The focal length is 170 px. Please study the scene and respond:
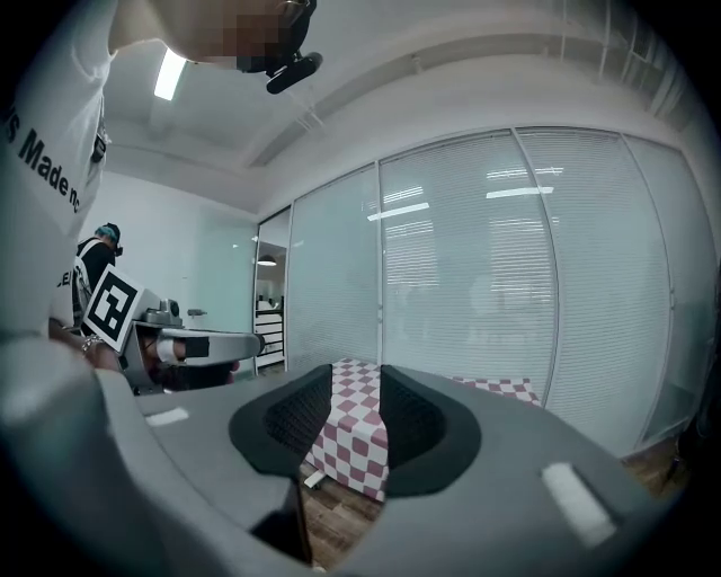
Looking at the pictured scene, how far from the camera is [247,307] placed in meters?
2.197

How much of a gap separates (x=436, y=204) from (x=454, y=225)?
0.193 m

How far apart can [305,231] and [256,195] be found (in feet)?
5.396

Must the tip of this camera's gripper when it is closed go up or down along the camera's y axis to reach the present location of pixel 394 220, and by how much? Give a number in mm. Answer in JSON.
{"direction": "up", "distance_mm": 512}

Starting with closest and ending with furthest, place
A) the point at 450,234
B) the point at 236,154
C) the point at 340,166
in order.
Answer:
the point at 450,234 < the point at 340,166 < the point at 236,154

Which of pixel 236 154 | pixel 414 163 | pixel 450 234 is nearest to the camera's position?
pixel 450 234

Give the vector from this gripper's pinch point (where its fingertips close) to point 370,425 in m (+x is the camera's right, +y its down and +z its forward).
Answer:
(0.047, 0.454, 0.408)

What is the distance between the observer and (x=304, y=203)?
5.575 feet

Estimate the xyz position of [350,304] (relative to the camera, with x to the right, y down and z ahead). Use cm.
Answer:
(-6.1, 14.8, 128.3)

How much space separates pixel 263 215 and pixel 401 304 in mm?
2331

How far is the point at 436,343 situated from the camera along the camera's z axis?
0.943 metres

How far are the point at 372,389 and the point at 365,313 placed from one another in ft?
1.744

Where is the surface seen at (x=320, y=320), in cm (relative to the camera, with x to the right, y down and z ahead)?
(-33.3, 30.7, 144.1)

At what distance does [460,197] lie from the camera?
35.86 inches

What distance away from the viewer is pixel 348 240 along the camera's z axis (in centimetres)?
133.8

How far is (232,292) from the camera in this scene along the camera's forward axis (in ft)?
6.743

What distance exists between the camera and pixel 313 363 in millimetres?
1457

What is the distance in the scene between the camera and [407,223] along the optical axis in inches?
43.20

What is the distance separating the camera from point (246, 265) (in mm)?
2191

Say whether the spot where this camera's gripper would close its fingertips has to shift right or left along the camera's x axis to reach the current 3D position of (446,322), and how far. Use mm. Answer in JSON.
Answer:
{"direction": "right", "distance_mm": 521}

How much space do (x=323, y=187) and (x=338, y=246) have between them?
698mm

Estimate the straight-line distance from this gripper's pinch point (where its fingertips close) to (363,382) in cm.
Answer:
89.3

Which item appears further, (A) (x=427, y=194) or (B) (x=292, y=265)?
(B) (x=292, y=265)

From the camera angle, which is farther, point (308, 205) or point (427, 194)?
point (308, 205)

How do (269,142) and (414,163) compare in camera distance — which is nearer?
(414,163)

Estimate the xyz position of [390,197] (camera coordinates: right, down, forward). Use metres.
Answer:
(0.233, -0.650, 1.175)

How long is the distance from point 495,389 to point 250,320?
2.761m
